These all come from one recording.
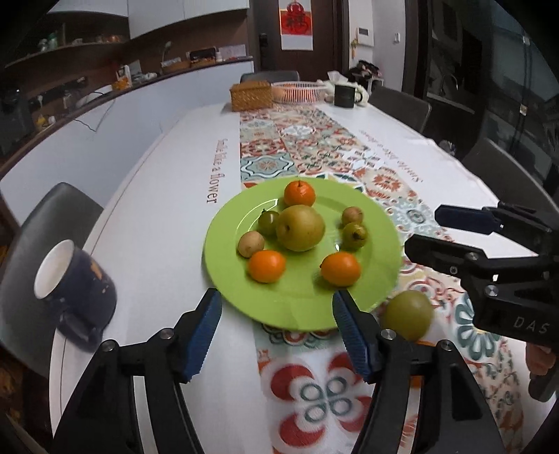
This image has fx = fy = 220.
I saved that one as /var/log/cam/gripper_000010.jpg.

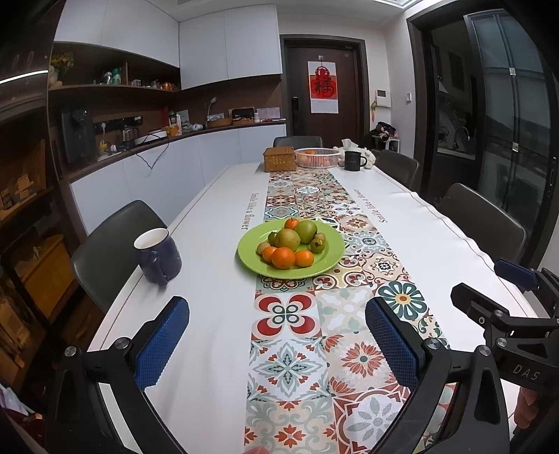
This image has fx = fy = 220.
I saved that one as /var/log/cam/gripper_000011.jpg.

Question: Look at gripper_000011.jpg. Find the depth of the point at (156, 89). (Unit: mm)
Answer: Somewhere near 1344 millimetres.

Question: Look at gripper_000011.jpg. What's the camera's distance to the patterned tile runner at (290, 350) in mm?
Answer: 259 millimetres.

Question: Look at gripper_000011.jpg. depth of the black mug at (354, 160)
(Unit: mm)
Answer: The camera is 984 millimetres from the black mug at (354, 160).

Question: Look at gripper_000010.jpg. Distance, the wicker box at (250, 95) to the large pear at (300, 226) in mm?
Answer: I get 708 millimetres.

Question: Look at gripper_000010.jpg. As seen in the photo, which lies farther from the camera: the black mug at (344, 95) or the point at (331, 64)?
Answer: the point at (331, 64)

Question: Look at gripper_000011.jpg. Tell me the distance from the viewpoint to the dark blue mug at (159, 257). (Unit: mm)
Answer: Looks like 358 millimetres.

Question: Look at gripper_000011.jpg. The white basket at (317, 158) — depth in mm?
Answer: The white basket at (317, 158) sits about 1031 millimetres away.

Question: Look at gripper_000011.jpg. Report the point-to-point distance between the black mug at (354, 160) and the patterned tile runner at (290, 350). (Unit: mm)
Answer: I get 972 millimetres.

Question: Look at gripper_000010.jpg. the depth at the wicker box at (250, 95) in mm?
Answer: Roughly 671 millimetres.

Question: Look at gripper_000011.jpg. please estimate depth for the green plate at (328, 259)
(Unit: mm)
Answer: The camera is 401 millimetres from the green plate at (328, 259).

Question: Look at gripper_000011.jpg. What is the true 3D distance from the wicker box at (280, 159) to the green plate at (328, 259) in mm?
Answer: About 753 millimetres apart.

